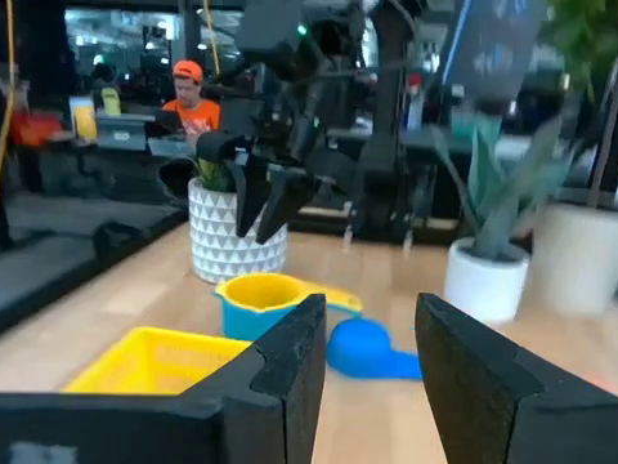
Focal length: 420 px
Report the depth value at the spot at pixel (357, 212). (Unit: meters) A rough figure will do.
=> 0.80 meters, roughly.
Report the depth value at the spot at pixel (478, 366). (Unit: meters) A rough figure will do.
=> 0.07 meters, roughly.
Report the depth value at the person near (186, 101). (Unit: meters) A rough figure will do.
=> 2.60 meters, roughly.
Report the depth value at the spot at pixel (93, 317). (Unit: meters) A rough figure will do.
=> 0.47 meters, roughly.
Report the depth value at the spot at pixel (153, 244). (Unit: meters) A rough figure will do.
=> 0.69 meters, roughly.
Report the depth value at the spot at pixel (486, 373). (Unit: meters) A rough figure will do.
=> 0.07 meters, roughly.
